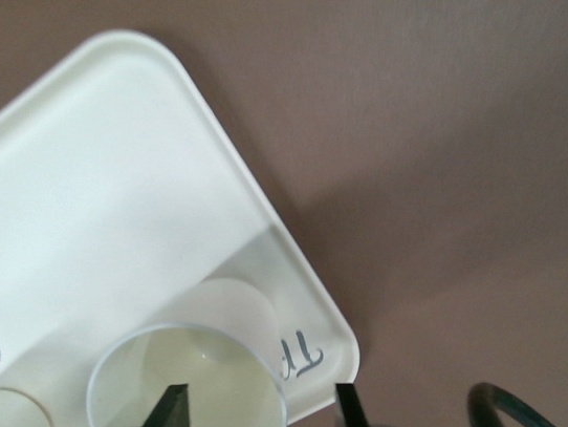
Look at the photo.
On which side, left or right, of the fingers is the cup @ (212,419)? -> Left.
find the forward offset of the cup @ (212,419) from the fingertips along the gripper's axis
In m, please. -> 0.028 m.
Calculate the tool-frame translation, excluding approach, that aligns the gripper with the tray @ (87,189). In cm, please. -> Left: 9.5 cm, up: 8.7 cm.
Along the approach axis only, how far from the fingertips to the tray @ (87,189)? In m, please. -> 0.062 m.
